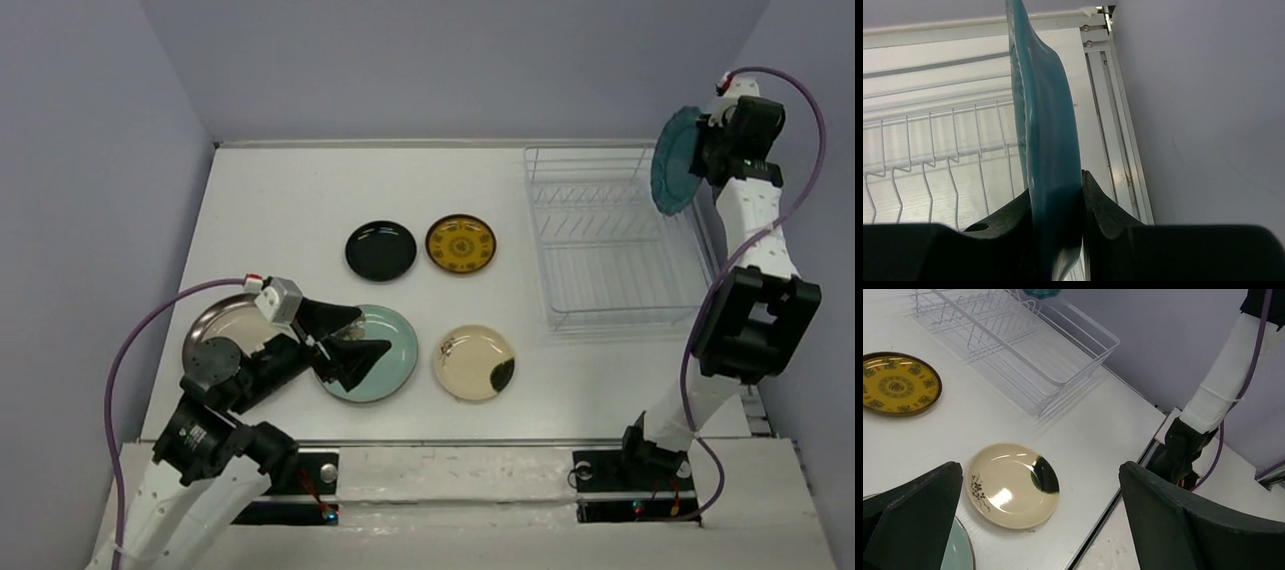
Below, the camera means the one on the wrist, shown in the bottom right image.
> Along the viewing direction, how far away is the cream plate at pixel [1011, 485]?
The z-distance from the camera to the cream plate at pixel [1011, 485] is 462 millimetres.
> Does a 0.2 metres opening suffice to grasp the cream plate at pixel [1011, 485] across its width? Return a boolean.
True
